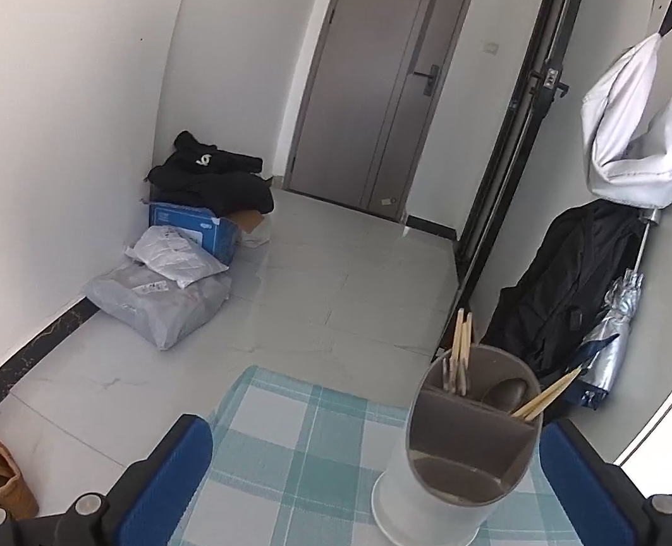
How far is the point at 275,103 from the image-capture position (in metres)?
2.204

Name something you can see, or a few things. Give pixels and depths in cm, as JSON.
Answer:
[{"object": "white bag", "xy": [642, 141], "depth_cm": 44.0}, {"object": "blue box", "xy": [194, 231], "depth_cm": 130.0}, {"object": "black backpack", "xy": [557, 293], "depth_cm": 52.0}, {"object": "white utensil holder", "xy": [437, 488], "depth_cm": 26.0}, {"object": "checked tablecloth", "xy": [272, 520], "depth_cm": 29.7}, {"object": "dark spoon", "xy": [505, 392], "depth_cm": 30.2}]

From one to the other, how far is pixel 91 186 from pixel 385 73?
6.229 ft

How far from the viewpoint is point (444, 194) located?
2454 millimetres

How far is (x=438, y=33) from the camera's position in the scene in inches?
80.01

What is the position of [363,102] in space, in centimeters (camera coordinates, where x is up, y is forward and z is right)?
(110.0, 233.4, 15.3)

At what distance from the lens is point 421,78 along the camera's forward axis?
2.181 metres

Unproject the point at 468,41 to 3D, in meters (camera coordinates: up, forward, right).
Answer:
(1.454, 2.005, 0.764)

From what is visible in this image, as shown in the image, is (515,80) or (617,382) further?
(515,80)

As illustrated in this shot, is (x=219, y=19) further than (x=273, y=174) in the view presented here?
No

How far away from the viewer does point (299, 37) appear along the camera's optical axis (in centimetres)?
210.1

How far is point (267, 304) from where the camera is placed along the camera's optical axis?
1374mm

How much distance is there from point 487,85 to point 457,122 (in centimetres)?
31.6

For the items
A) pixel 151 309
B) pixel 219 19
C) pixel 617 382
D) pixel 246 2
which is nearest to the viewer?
pixel 617 382

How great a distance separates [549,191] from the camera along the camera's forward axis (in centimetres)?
96.0

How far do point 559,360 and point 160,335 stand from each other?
956mm

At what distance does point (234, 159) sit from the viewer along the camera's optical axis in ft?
4.670

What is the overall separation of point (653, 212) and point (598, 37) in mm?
694
